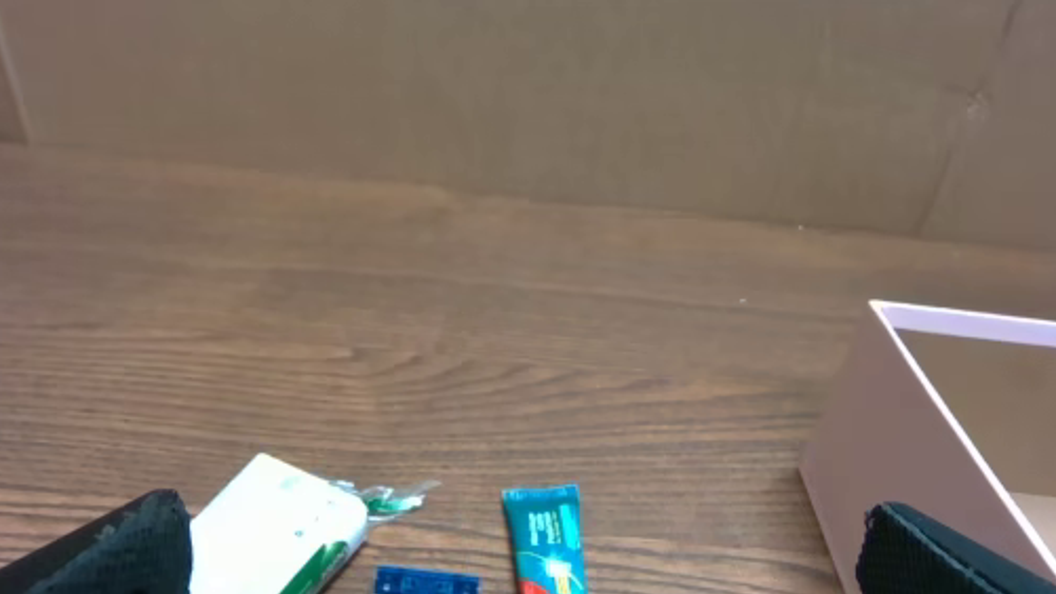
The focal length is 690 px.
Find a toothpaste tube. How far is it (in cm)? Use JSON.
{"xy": [540, 510], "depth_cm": 29.9}
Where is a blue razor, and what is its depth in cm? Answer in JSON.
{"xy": [424, 588], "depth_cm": 26.0}
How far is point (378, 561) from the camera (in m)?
0.280
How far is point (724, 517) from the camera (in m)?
0.320
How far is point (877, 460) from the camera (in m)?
0.278
